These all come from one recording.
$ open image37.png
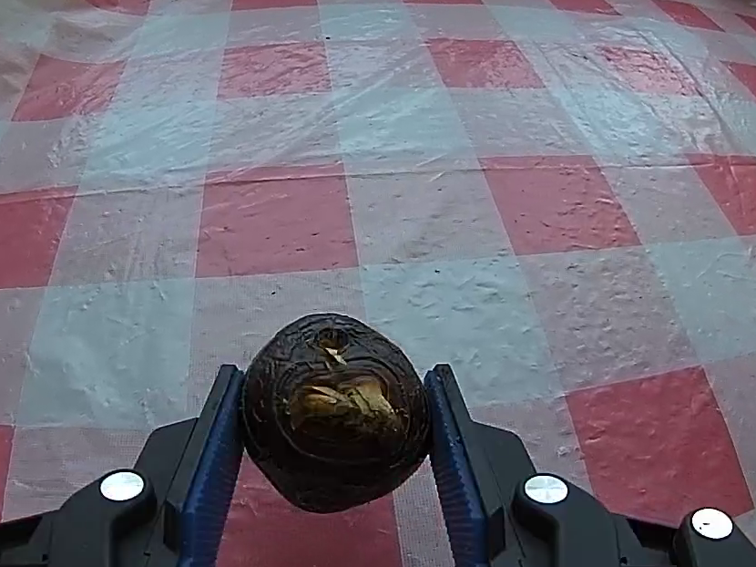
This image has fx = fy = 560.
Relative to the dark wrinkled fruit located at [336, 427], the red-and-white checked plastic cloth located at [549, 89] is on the right in the image.
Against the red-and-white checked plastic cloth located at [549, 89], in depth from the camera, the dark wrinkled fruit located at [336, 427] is closer.
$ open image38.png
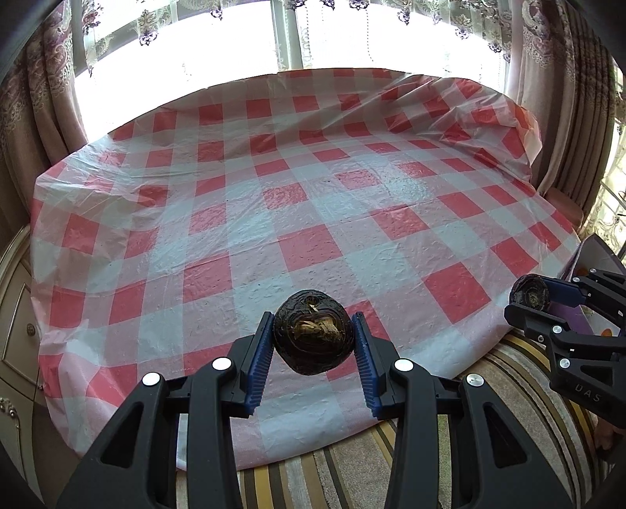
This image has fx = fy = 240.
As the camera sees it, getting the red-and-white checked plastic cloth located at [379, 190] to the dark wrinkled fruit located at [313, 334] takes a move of 9.1 cm to the left, 13.1 cm down and 22.0 cm back.
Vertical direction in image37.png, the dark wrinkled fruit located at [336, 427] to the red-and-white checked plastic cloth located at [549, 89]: up.
